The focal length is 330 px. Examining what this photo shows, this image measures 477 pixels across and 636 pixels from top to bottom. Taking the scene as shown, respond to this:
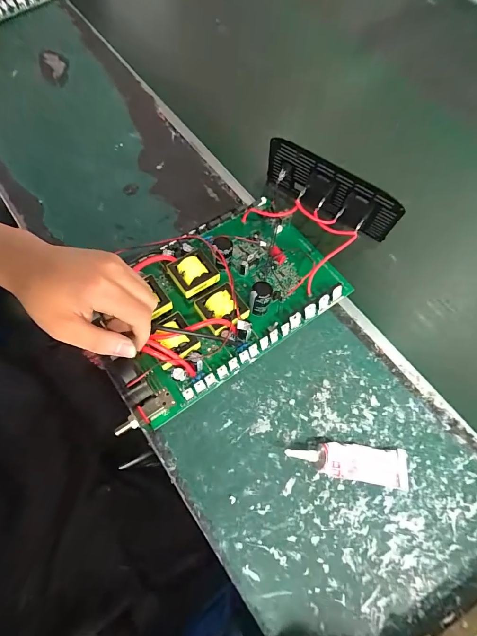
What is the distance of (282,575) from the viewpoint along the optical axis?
30.4 cm

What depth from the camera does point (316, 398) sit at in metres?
0.37

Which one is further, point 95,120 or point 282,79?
point 282,79

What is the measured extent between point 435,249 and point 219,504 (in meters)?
0.81

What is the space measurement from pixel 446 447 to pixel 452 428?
2.3cm

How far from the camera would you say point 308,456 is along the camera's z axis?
0.33 m

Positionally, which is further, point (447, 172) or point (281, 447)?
point (447, 172)

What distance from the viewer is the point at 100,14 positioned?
0.77 m

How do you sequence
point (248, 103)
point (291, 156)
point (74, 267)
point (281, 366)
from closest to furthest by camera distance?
point (74, 267), point (281, 366), point (291, 156), point (248, 103)

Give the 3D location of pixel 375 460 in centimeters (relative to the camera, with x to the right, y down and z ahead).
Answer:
(14.1, 14.6, 33.8)

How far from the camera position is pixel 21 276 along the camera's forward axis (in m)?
0.28

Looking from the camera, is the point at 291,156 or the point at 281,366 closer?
the point at 281,366

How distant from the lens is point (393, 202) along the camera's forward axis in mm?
389

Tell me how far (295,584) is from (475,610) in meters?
0.16

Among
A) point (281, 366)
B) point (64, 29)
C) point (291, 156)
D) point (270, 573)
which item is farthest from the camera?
point (64, 29)

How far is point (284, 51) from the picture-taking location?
99.7 centimetres

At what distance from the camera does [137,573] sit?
1.420 ft

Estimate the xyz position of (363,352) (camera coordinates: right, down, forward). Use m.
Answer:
(0.149, 0.041, 0.391)

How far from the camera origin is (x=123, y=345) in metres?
0.28

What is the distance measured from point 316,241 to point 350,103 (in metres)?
0.90

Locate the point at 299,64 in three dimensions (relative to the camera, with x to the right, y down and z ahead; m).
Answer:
(0.187, -0.782, 1.013)

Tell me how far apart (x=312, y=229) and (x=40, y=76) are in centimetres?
53.4

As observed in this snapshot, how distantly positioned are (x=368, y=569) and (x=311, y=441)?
0.396 feet
